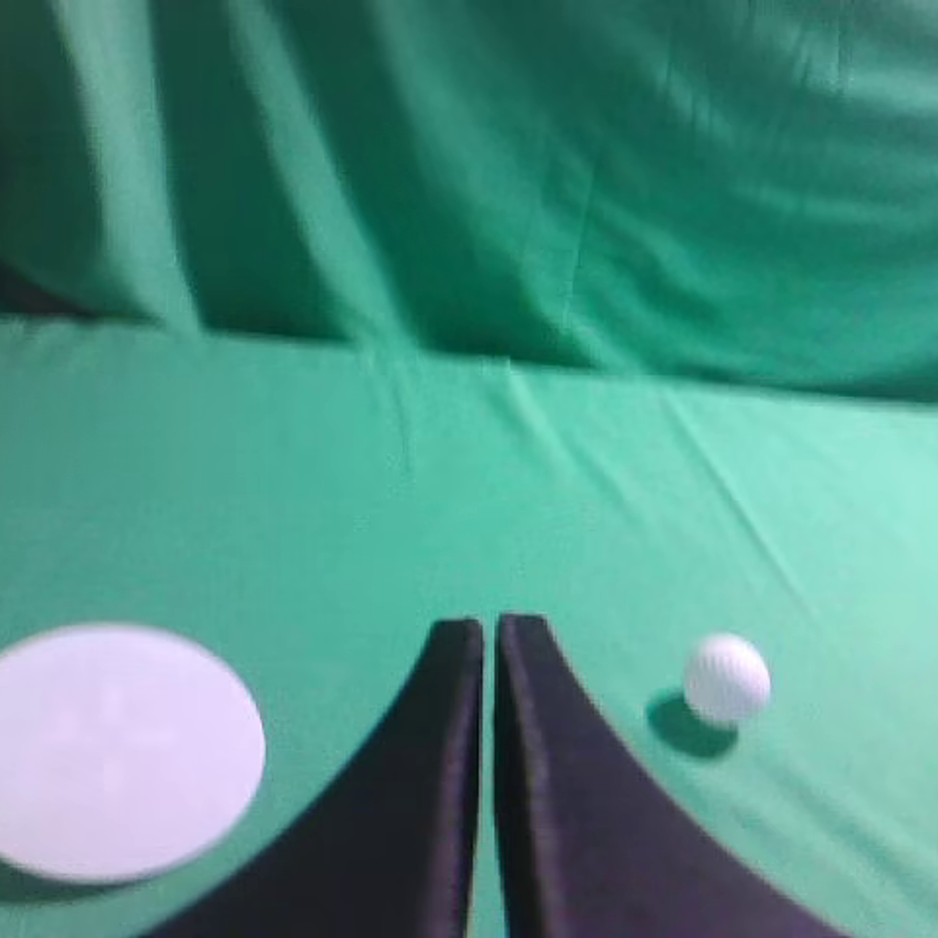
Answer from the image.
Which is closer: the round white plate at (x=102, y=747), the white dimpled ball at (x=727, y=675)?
The round white plate.

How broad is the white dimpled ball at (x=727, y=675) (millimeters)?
38 millimeters.

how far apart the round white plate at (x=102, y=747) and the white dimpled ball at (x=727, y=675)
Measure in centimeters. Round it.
27 centimeters.

